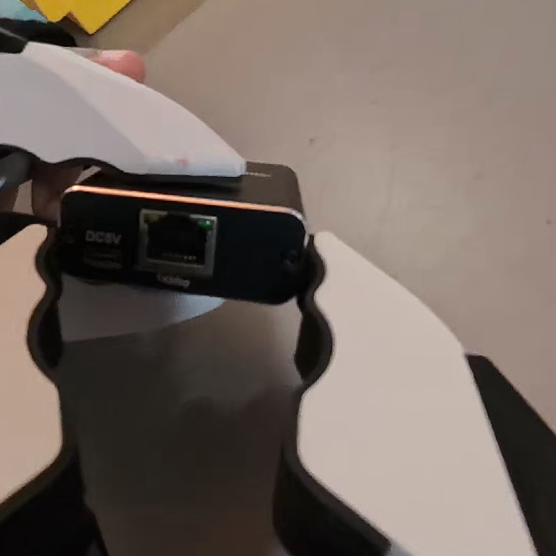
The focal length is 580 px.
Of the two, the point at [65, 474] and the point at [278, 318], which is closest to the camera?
The point at [65, 474] is closer to the camera.
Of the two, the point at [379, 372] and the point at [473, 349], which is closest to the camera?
The point at [379, 372] is closer to the camera.
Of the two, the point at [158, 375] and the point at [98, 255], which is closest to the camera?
The point at [98, 255] is closer to the camera.
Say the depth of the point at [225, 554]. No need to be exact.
The point at [225, 554] sits about 17 centimeters away.
